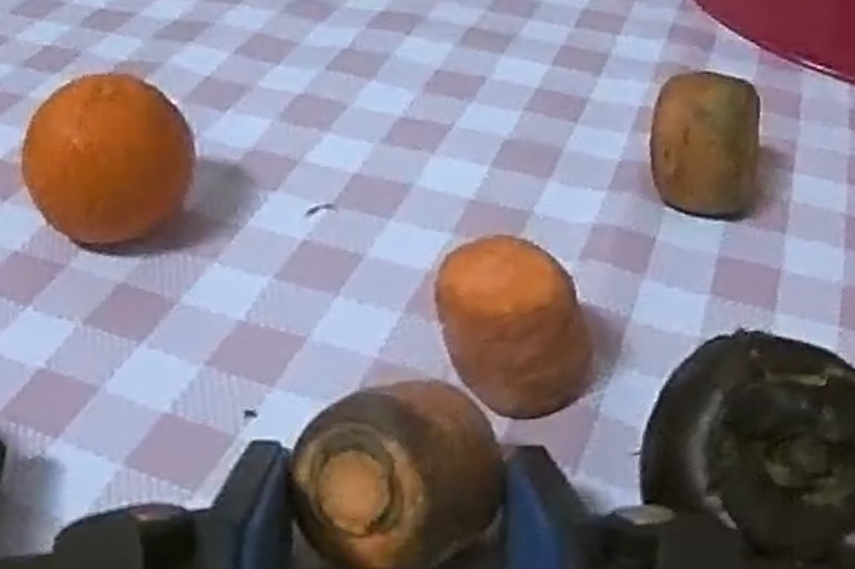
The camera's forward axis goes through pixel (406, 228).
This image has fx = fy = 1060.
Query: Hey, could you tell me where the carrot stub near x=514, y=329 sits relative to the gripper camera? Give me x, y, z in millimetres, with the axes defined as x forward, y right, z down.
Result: (183, 20, 20)
